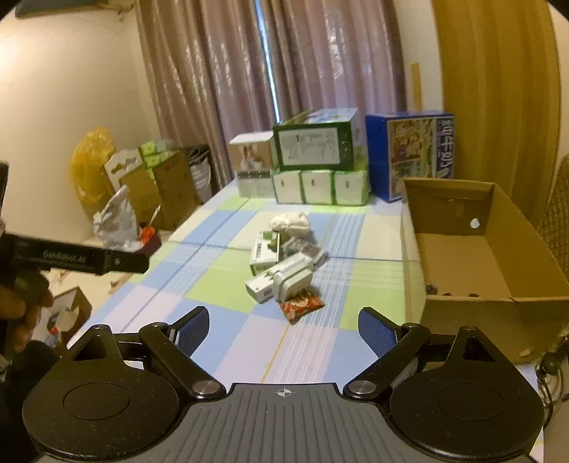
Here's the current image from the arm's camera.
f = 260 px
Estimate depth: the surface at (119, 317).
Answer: Around 44.9 cm
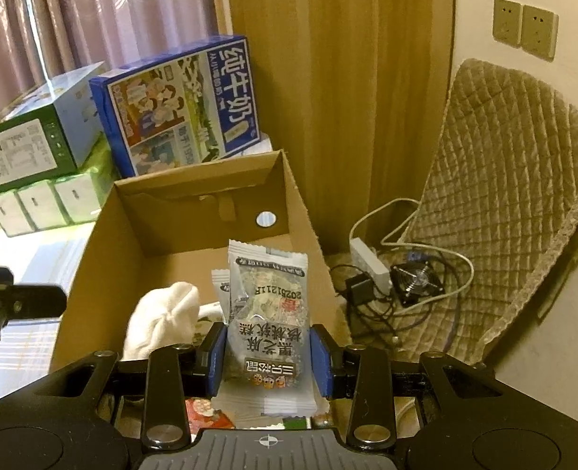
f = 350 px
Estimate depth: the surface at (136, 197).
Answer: Around 40.2 cm
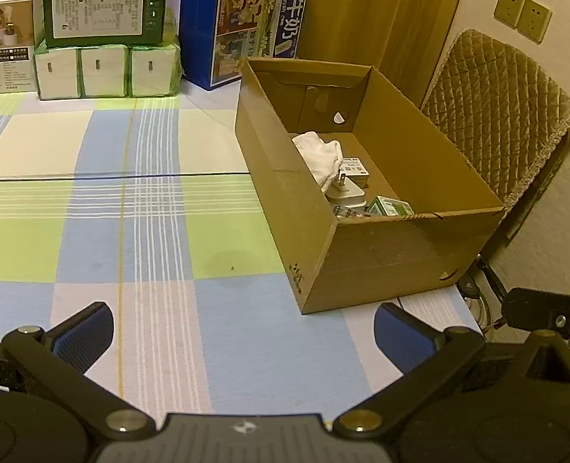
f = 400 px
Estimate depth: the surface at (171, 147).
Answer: Around 54.9 cm
